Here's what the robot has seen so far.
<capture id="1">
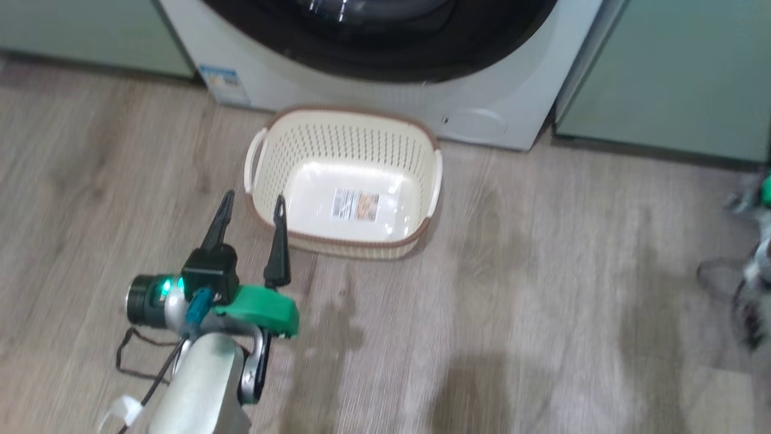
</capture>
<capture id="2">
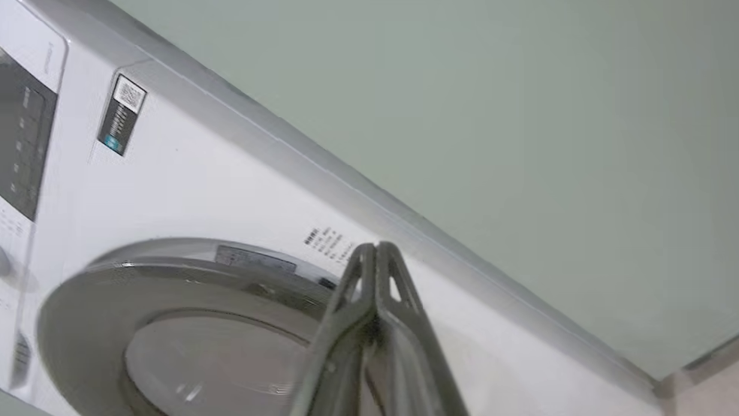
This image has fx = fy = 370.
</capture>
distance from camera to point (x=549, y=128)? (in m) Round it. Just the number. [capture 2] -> 0.30
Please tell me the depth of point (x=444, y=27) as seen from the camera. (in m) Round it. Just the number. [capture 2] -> 0.27
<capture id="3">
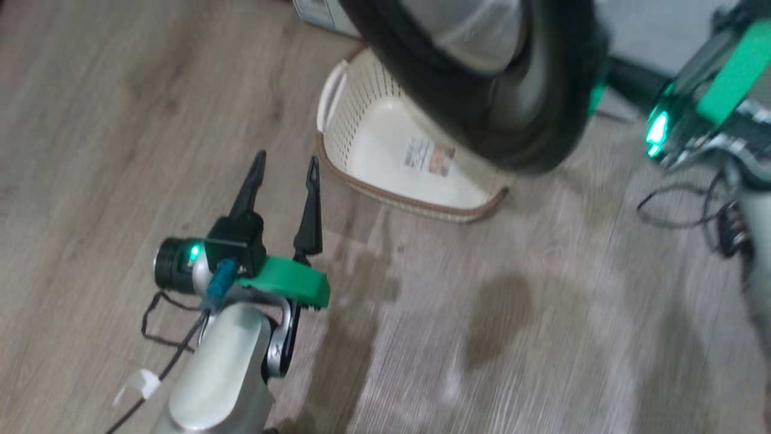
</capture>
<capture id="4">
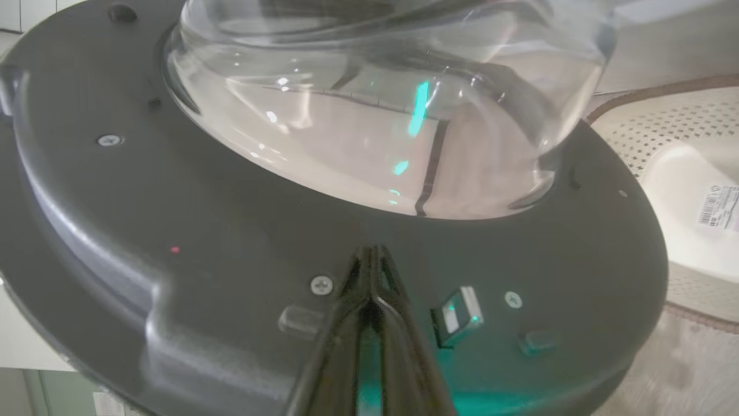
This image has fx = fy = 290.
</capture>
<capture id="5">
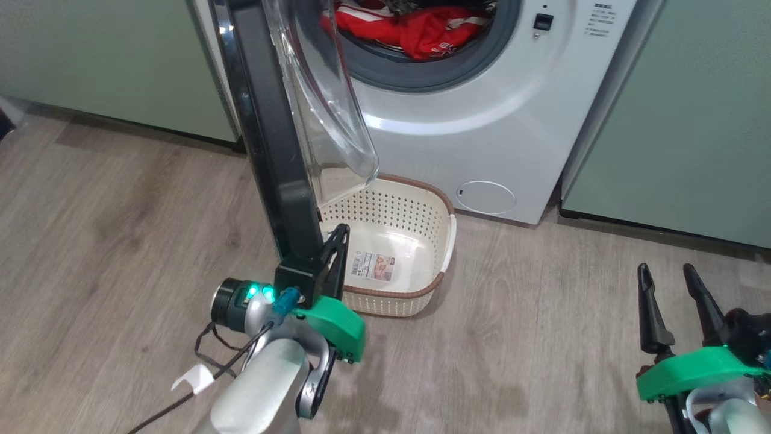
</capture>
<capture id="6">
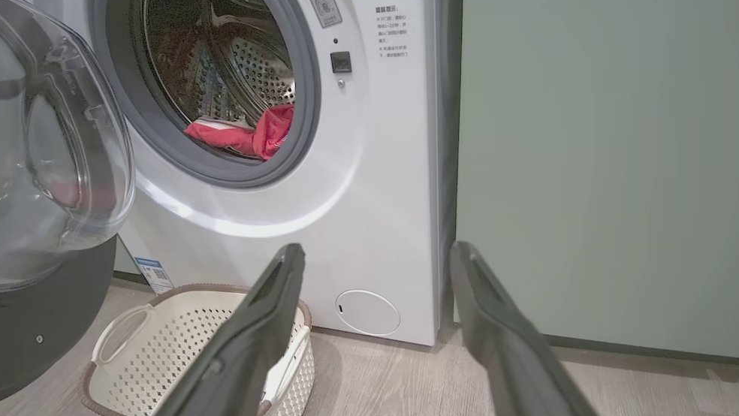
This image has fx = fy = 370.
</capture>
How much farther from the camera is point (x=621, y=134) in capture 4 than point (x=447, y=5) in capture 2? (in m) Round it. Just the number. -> 0.14
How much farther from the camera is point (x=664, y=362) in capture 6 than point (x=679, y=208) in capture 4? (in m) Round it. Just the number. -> 0.18
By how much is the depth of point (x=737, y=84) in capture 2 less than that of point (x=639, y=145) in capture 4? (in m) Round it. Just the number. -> 0.14
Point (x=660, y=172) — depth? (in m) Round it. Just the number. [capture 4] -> 0.44
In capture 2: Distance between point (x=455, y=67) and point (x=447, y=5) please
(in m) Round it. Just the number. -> 0.04
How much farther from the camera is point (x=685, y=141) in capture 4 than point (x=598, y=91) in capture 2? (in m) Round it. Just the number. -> 0.09
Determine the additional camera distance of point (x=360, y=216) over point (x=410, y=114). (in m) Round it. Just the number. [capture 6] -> 0.10
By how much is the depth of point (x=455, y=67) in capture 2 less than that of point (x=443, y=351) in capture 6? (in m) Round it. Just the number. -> 0.38
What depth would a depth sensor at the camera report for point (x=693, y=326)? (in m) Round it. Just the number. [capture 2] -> 0.39
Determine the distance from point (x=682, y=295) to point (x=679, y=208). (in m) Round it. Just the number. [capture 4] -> 0.13
